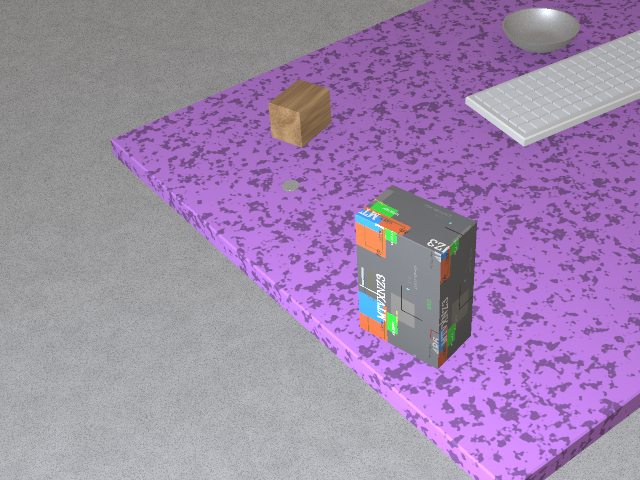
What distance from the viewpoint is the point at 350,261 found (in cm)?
120.5

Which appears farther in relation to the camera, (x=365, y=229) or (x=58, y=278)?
(x=58, y=278)

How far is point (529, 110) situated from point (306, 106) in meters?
0.307

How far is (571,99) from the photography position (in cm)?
141.3

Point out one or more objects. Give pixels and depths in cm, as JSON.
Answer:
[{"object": "box", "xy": [415, 274], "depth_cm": 100.5}]

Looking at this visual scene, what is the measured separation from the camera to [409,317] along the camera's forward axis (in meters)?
1.050

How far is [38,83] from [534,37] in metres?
2.199

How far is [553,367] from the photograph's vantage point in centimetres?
106.0

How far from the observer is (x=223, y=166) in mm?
1367

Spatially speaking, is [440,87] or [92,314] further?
[92,314]

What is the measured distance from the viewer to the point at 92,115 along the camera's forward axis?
3198 mm

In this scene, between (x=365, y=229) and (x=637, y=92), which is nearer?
(x=365, y=229)

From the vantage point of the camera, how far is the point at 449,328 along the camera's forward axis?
3.436 ft

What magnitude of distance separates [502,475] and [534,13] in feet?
2.850

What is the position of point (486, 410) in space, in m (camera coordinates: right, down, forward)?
(0.166, 0.170, 1.021)

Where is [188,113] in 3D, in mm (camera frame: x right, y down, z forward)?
(-190, -182, 1472)

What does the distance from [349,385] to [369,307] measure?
1.218 metres

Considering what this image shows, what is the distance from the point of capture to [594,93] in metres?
1.421
